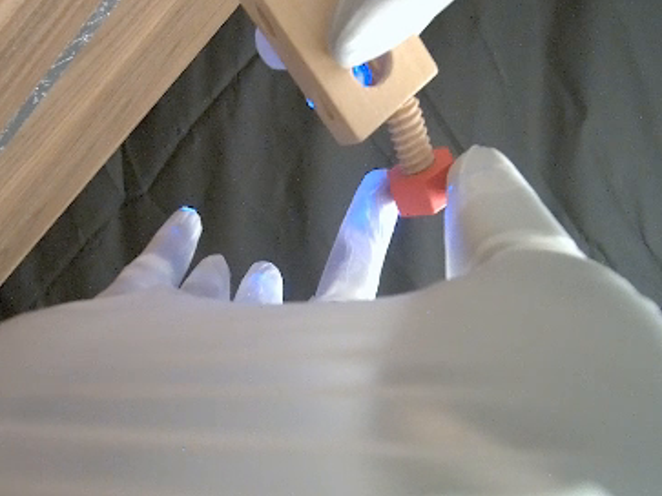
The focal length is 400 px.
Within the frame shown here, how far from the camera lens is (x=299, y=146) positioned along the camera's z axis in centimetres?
58.5

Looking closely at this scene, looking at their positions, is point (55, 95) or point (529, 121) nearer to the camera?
point (55, 95)

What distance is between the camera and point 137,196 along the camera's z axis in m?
0.550

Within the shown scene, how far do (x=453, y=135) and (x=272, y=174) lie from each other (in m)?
0.277

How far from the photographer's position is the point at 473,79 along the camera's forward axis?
0.636m

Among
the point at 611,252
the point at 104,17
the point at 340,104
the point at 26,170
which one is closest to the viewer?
the point at 340,104

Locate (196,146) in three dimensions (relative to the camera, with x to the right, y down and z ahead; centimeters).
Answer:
(-19.0, -13.0, 55.3)

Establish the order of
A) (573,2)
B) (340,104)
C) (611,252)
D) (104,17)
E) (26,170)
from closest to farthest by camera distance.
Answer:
(340,104)
(104,17)
(26,170)
(573,2)
(611,252)

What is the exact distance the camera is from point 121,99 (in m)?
0.423

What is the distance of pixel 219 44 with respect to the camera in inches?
21.03

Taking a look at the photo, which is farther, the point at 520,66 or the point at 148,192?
the point at 520,66

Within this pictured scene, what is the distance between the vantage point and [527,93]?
2.157 ft

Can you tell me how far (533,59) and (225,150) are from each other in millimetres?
466

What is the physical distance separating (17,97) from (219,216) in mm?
324

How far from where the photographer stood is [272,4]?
0.119m

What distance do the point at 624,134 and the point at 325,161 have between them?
473 millimetres

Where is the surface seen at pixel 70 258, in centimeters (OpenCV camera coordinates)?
(-37.8, 1.3, 54.4)

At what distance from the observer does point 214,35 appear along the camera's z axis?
0.531 metres

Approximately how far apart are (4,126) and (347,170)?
423 mm

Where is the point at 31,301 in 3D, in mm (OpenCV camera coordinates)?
(-442, 73, 545)

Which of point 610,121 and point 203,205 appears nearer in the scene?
point 203,205

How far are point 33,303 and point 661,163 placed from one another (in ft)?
3.257

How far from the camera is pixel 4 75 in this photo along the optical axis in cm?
23.7
